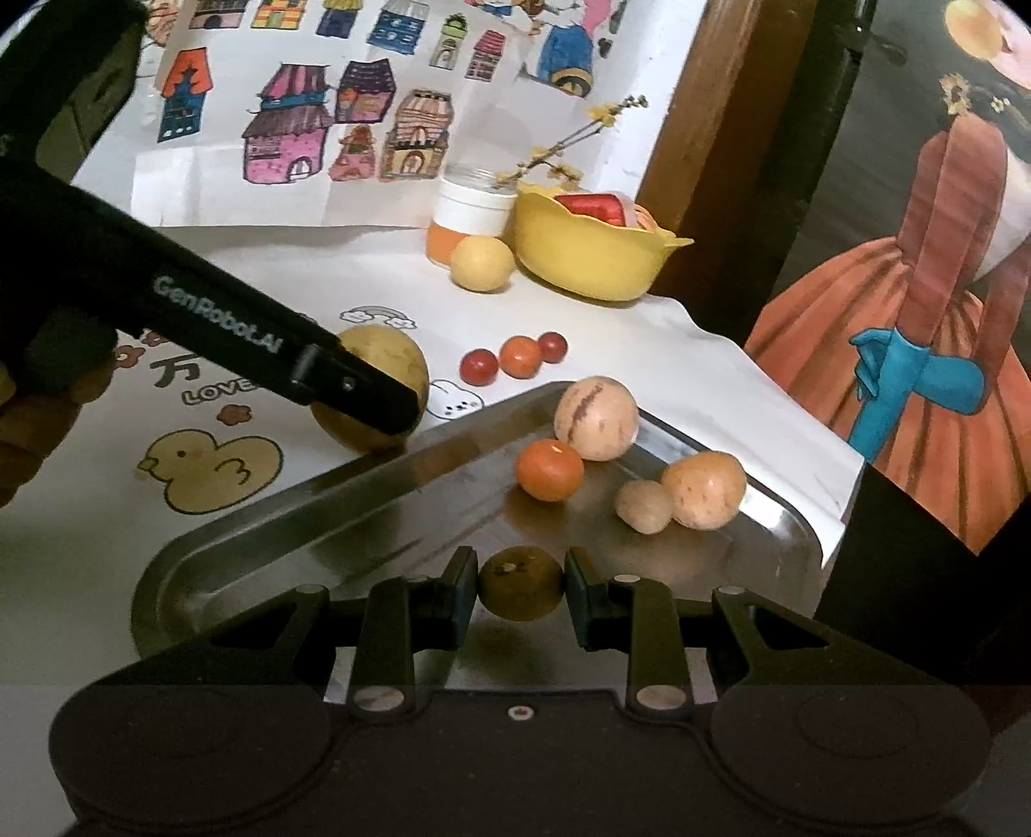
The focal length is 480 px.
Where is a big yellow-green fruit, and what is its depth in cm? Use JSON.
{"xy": [481, 259], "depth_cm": 42.5}
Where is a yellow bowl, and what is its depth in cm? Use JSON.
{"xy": [581, 253], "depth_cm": 46.3}
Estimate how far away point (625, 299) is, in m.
0.523
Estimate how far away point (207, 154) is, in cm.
27.7
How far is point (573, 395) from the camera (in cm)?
26.8
